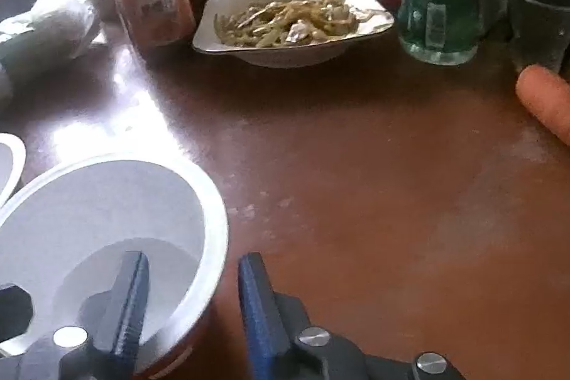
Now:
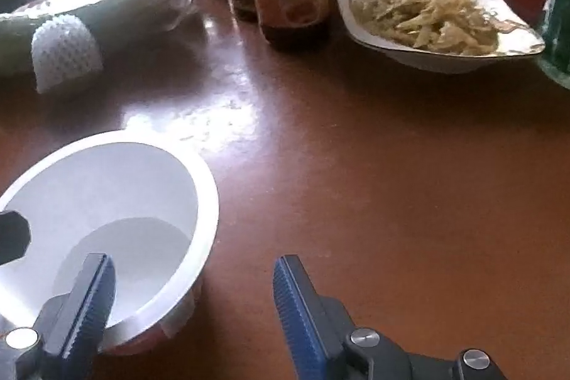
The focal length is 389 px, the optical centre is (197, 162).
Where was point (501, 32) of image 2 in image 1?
[361, 22]
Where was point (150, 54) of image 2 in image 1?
[55, 81]
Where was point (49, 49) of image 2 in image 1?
out of view
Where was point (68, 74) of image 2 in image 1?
out of view
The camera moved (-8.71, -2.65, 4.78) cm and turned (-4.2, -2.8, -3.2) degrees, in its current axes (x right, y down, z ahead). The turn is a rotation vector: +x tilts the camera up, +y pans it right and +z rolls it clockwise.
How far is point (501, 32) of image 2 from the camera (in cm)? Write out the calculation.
Match in image 1: (361, 22)
Lens distortion: too large to triangulate
Estimated depth ≈ 23.3 cm
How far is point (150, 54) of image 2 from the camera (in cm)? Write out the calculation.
Match in image 1: (55, 81)
Lens distortion: too large to triangulate
Estimated depth ≈ 35.4 cm
